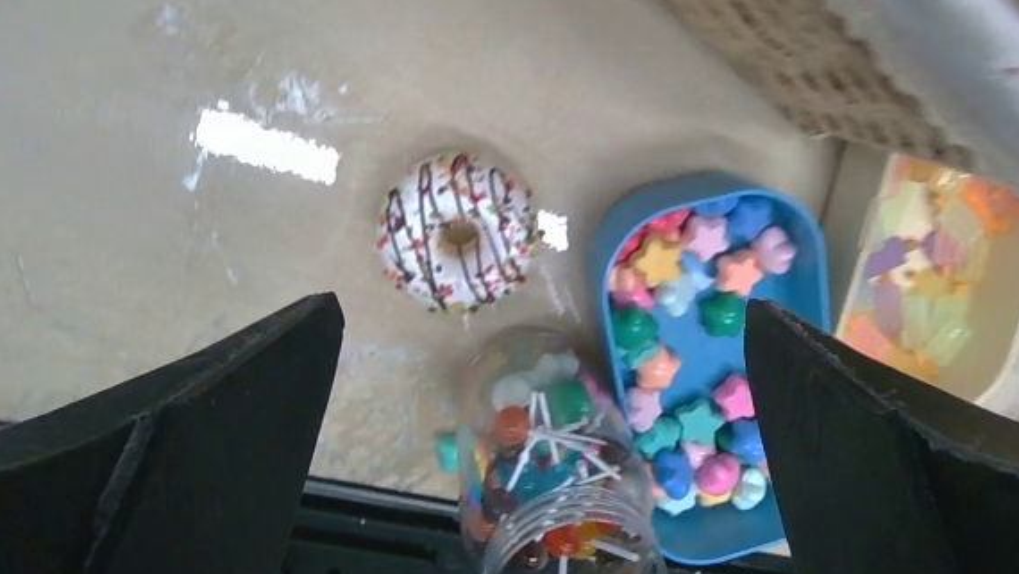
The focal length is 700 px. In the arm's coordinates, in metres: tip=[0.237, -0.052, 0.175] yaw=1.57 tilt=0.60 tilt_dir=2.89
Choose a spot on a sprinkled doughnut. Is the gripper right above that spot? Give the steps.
Sprinkled doughnut: pixel (456, 220)
Going straight down, the gripper lands at: (495, 166)
Error right in the image ~ -0.016 m
Error up in the image ~ -0.022 m
Image right, in the arm's axes = (cos(yaw), sin(yaw)) = (cos(1.57), sin(1.57)) = (0.001, 1.000)
Image up, in the arm's axes = (-sin(yaw), cos(yaw)) = (-1.000, 0.001)
Move = error right * image right + error up * image up = -0.016 * (0.001, 1.000) + (-0.022) * (-1.000, 0.001) = (0.022, -0.016) m
Goal = tip + move = (0.237, -0.052) + (0.022, -0.016) = (0.259, -0.068) m
Length of the move = sqrt(0.022**2 + (-0.016)**2) = 0.027 m
Lined up (within 0.02 m)? 0.027 >= 0.02, so no
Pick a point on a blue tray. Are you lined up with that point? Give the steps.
Blue tray: pixel (703, 535)
Going straight down, the gripper lands at: (495, 166)
Error right in the image ~ 0.101 m
Error up in the image ~ -0.197 m
Image right, in the arm's axes = (cos(yaw), sin(yaw)) = (cos(1.57), sin(1.57)) = (0.001, 1.000)
Image up, in the arm's axes = (-sin(yaw), cos(yaw)) = (-1.000, 0.001)
Move = error right * image right + error up * image up = 0.101 * (0.001, 1.000) + (-0.197) * (-1.000, 0.001) = (0.197, 0.101) m
Goal = tip + move = (0.237, -0.052) + (0.197, 0.101) = (0.434, 0.049) m
Length of the move = sqrt(0.197**2 + 0.101**2) = 0.221 m
Lined up (within 0.02 m)? 0.221 >= 0.02, so no
